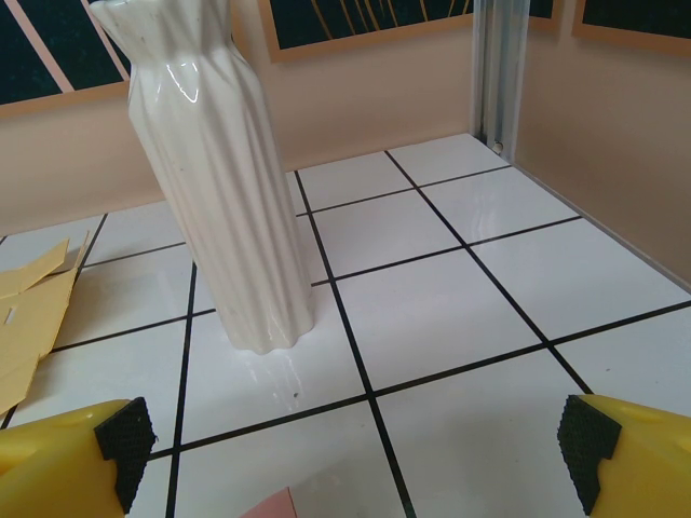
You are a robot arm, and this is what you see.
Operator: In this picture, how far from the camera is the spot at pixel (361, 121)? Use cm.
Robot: 47.8 cm.
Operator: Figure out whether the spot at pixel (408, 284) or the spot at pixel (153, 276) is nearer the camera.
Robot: The spot at pixel (408, 284).
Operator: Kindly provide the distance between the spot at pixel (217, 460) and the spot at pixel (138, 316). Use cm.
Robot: 13.8 cm.
